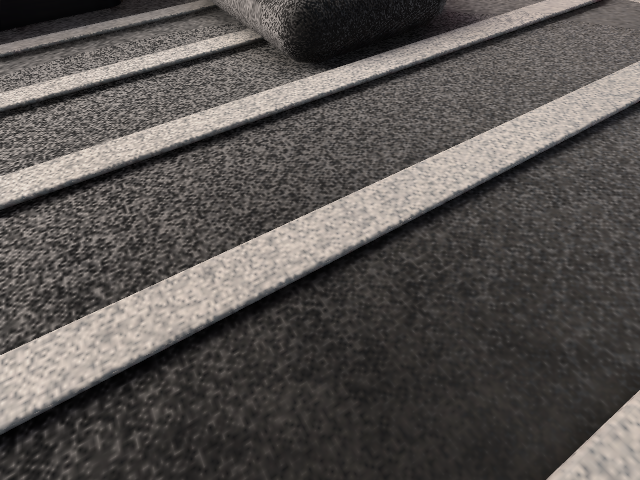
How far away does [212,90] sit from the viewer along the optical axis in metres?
0.455

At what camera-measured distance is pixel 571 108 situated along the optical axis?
362mm

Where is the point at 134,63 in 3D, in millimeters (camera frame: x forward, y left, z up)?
(502, 260, 247)

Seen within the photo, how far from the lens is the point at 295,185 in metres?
0.321

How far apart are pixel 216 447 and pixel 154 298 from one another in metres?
0.102

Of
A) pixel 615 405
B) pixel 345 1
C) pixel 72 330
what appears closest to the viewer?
pixel 615 405

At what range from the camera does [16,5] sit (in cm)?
65.6

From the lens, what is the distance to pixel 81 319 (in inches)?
9.00

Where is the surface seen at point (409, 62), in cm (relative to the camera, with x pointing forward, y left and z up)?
(45.5, -11.3, 22.5)

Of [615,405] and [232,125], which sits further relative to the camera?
[232,125]

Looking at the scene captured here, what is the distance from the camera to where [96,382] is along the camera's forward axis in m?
0.203

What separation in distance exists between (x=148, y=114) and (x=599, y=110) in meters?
0.485

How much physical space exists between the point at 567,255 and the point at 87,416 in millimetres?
320

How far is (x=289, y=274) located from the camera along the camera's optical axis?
0.798 ft

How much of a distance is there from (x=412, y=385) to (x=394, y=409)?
0.67 inches

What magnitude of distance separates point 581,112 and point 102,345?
17.96 inches

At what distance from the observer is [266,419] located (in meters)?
0.192

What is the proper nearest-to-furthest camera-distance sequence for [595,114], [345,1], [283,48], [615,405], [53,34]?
[615,405] → [595,114] → [345,1] → [283,48] → [53,34]

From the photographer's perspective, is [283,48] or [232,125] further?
[283,48]

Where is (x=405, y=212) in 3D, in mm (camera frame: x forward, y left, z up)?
(277, -66, 21)

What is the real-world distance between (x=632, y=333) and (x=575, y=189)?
132 millimetres

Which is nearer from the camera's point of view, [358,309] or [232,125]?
[358,309]

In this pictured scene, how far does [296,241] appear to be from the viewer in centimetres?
26.3
